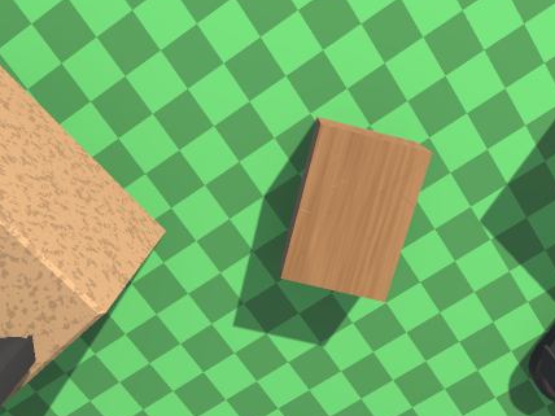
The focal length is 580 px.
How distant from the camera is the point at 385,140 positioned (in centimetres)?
13.9

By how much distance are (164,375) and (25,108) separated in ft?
0.279

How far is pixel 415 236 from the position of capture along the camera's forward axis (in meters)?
0.164

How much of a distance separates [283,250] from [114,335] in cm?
5.7

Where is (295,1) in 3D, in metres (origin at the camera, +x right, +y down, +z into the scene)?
(0.004, -0.052, 0.150)

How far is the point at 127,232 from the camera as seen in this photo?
14.4cm

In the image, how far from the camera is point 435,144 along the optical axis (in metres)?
0.157

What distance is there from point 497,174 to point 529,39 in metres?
0.035

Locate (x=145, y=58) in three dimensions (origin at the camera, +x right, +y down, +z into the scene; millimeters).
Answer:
(-34, -38, 154)

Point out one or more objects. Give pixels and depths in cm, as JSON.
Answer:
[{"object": "block", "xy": [353, 209], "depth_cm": 14.3}]

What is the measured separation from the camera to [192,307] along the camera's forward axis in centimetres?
17.1

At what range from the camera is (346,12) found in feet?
0.491

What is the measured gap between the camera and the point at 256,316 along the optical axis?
171 millimetres

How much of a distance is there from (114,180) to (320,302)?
2.64 inches

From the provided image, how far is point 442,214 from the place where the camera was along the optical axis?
16.2 cm
